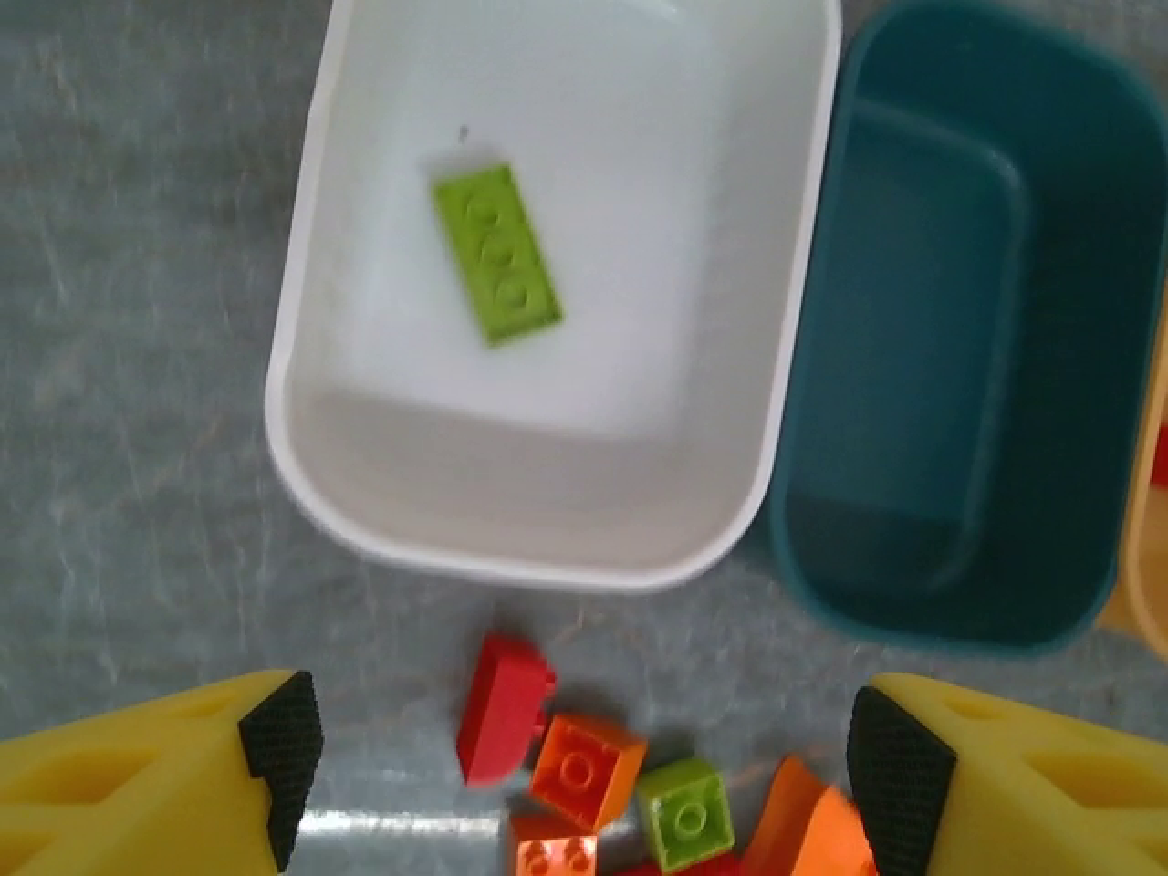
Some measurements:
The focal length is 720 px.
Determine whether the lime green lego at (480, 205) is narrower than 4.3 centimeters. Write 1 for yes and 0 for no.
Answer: 1
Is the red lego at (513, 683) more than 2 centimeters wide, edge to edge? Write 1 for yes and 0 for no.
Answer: 1
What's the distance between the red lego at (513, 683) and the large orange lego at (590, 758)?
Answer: 4.9 centimeters
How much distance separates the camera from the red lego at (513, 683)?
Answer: 25.5 centimeters
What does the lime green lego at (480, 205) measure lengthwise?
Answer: 6.1 centimeters
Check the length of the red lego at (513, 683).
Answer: 5.1 centimeters
